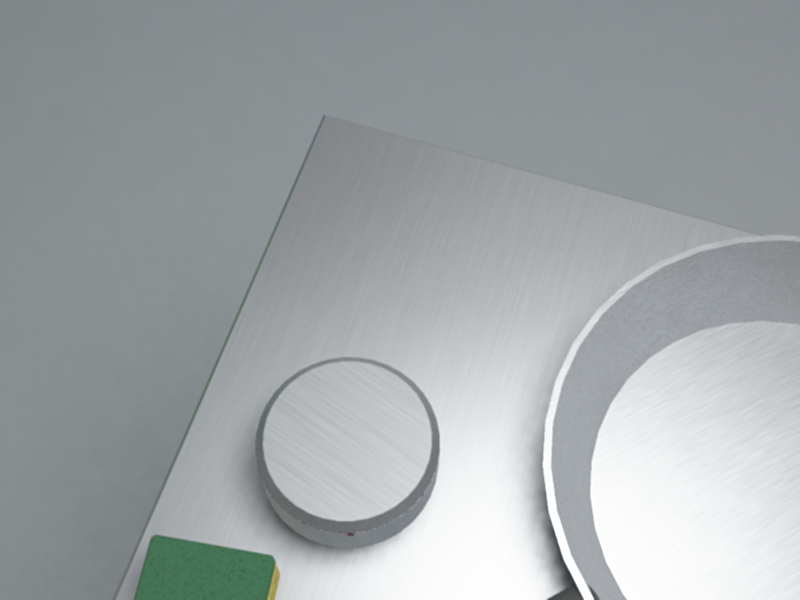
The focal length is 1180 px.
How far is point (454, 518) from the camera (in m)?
0.558
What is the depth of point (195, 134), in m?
1.399
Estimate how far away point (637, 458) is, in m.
0.567
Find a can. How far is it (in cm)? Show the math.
Position in the image: (348, 452)
Edges: (347, 357), (347, 547)
Size in pixels = 547 - 357 = 190 px
Actual size: about 8.7 cm
Depth = focal length * actual size / size in pixels = 1180 * 8.7 / 190 = 54.0 cm
